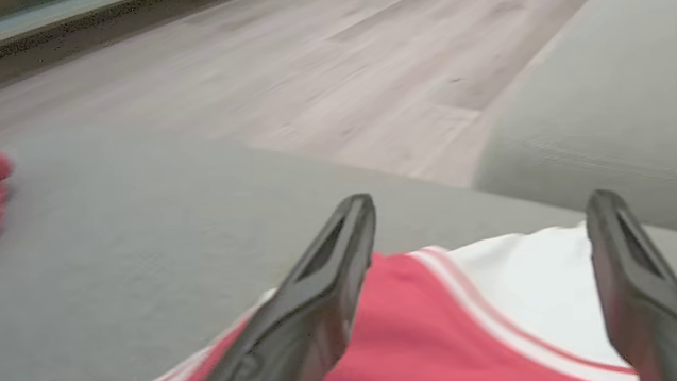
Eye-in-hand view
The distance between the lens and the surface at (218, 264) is 13.0 in.
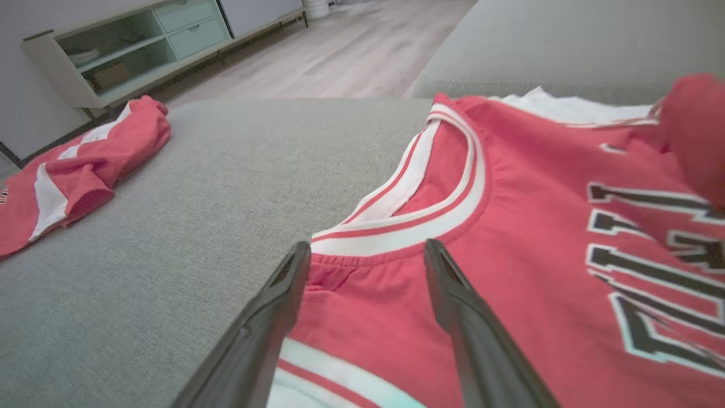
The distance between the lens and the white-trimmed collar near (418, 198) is 7.0 in.
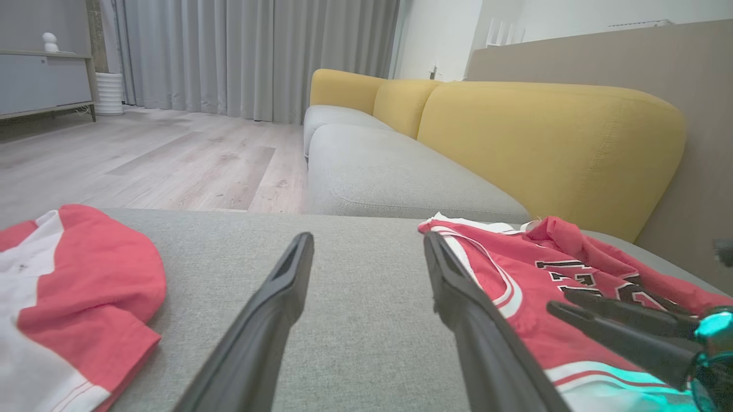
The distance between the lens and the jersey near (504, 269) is 12.7 in.
